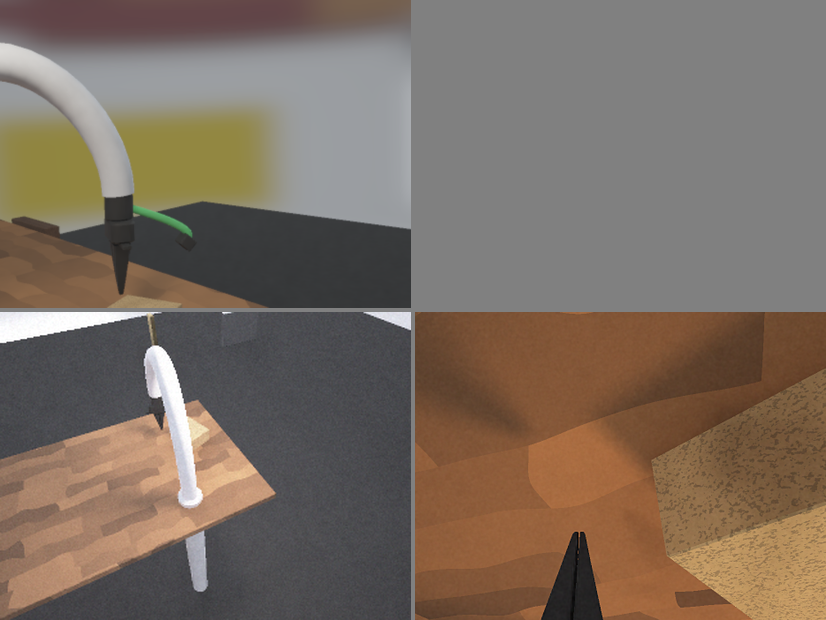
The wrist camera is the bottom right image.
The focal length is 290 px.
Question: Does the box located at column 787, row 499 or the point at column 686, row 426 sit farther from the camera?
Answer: The point at column 686, row 426.

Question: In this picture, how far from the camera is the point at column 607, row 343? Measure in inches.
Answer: 4.6 inches.

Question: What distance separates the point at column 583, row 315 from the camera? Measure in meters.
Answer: 0.108 meters.

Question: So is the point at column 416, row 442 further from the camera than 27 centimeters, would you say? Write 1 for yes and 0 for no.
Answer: 0

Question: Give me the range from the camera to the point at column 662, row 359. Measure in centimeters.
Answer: 12.2 centimeters.

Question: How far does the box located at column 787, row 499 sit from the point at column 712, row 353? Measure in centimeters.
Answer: 6.4 centimeters.

